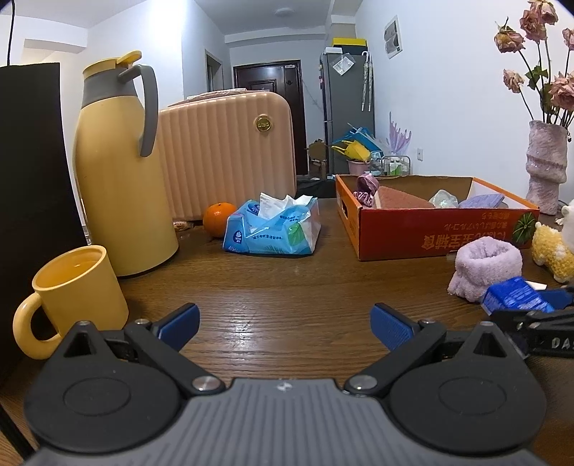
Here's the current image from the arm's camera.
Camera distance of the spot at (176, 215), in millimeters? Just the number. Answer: 494
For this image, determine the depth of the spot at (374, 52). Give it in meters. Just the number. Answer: 2.271
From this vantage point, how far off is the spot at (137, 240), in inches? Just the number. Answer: 12.8
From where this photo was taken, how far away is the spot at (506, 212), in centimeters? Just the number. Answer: 28.9
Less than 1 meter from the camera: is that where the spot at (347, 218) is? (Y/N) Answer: Y.
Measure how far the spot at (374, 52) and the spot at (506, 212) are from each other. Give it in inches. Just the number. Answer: 113.0
